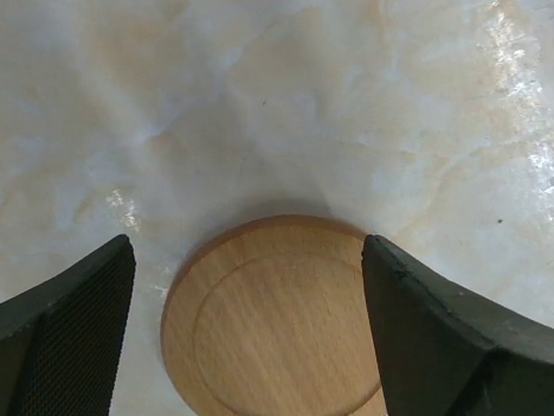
**Question:** The point at x=485, y=193 is how far from the camera?
**Answer:** about 0.168 m

**Question:** Report the depth difference of the point at x=539, y=317 with respect to the point at x=517, y=113.
**Answer:** about 0.025 m

**Question:** I'm trying to figure out if the point at x=300, y=350 or the point at x=24, y=128 is closer to the camera. Which?
**Answer:** the point at x=24, y=128

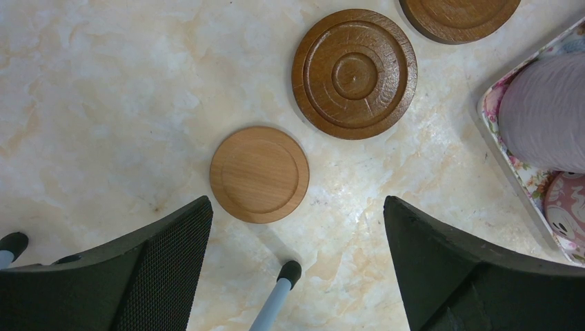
**Question:** The point at x=87, y=74 is how far from the camera?
**Answer:** about 0.254 m

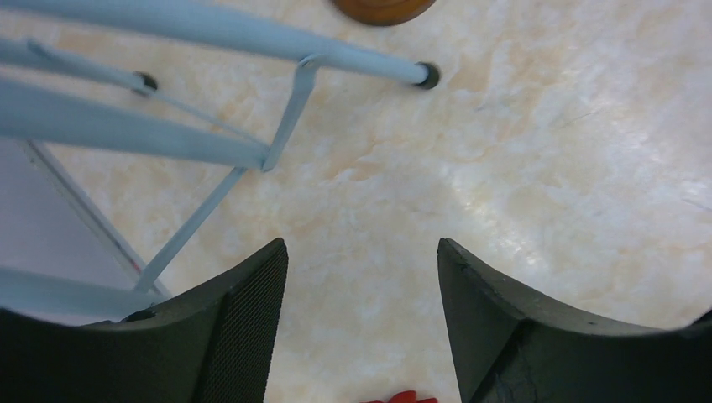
**Question:** The point at x=620, y=78 is how far from the camera?
**Answer:** about 0.263 m

